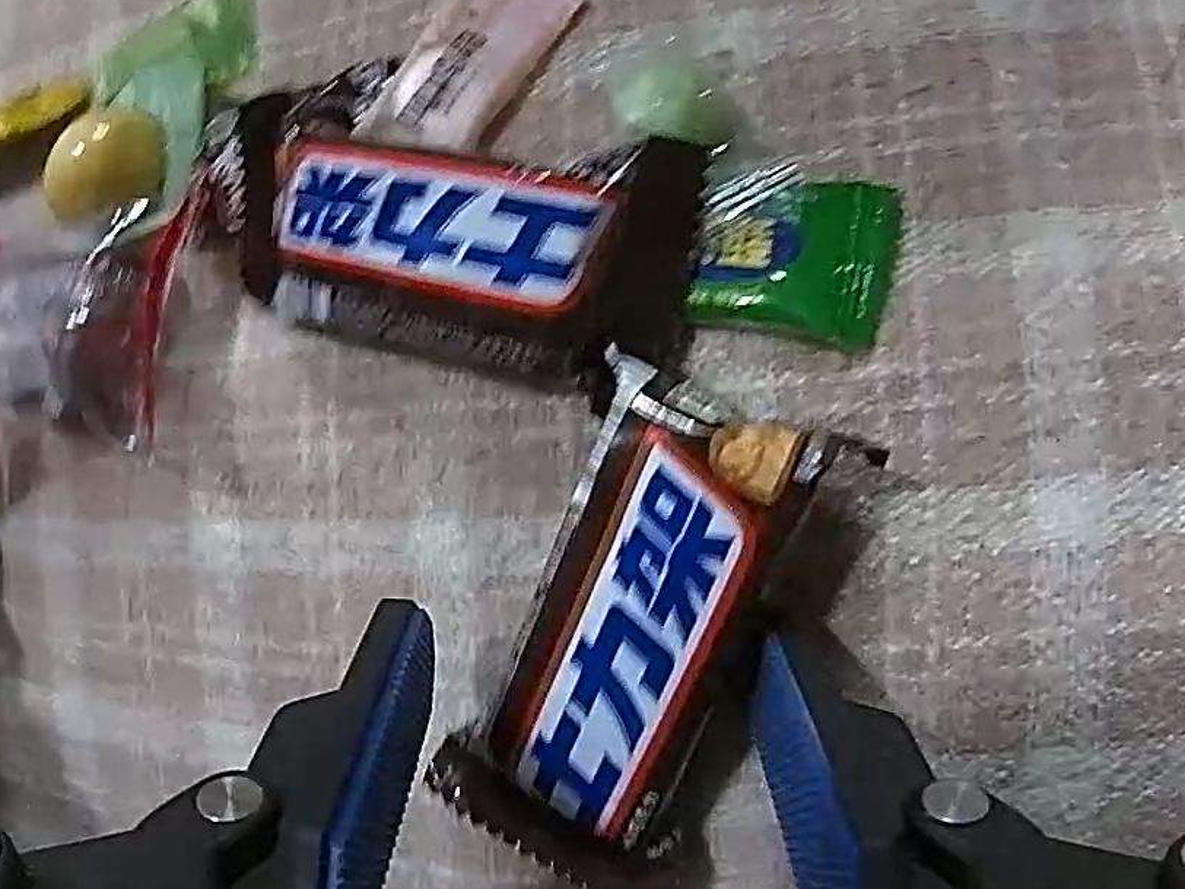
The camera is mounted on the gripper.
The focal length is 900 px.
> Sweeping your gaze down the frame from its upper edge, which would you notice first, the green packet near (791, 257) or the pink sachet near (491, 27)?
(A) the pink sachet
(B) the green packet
A
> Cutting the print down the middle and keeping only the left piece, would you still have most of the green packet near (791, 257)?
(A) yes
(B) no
B
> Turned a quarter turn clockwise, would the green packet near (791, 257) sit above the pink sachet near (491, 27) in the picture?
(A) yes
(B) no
B
